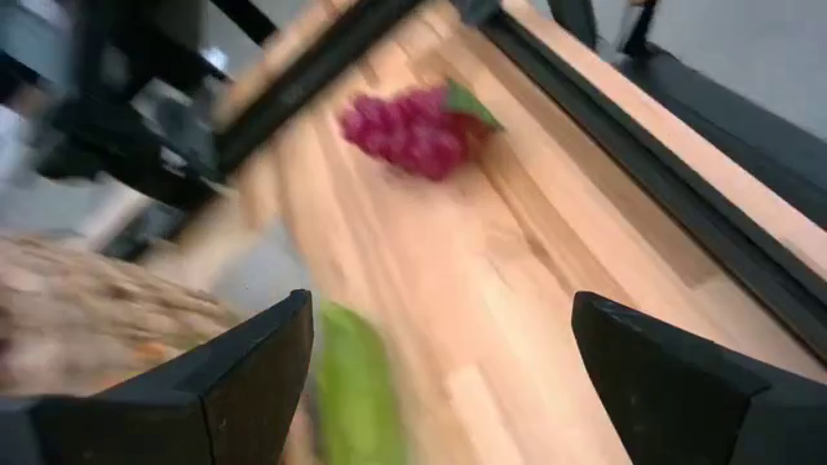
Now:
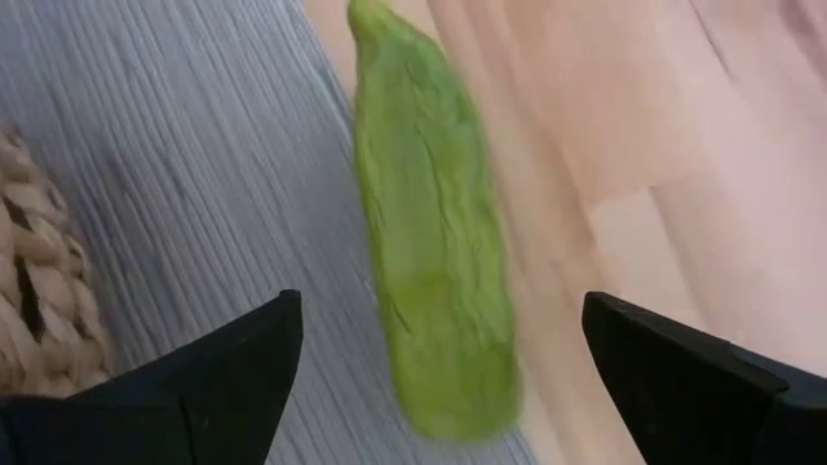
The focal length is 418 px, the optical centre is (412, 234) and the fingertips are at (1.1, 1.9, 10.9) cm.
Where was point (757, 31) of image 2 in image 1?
[519, 259]
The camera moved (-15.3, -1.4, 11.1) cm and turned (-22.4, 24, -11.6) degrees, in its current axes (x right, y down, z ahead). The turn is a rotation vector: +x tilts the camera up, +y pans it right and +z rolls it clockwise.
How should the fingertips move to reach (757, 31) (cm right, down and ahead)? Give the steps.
Match in image 1: (519, 259)
Lens distortion: small
Corrected for the turn = (519, 259) rotated by (22.4, -24, 11.6) degrees = (351, 94)
Parallax in x = 351 - 757 = -406 px
Pixels from centre = 351 - 412 = -61 px
Depth = (focal length · move right - pixels from centre · move ahead) / parallax = (418 · (-15.3) - (-61) · 11.1) / (-406) = (-6395.4 - (-677.1)) / (-406) = -5718.3 / (-406) = 14.1 cm
Right of the camera ≈ 11.8 cm
Down from the camera ≈ -6.9 cm
Offset = (right, down, depth) - fingertips = (11.8, -6.9, 14.1) - (1.1, 1.9, 10.9) = (10.7, -8.8, 3.2) cm
Would the fingertips close on that exact spot? no
